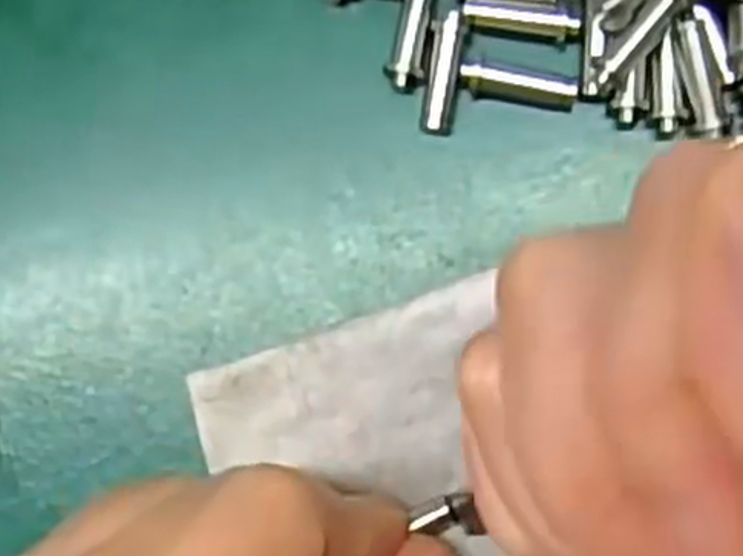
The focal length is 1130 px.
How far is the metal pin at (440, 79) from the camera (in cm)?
20.2
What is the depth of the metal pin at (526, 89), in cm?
19.9
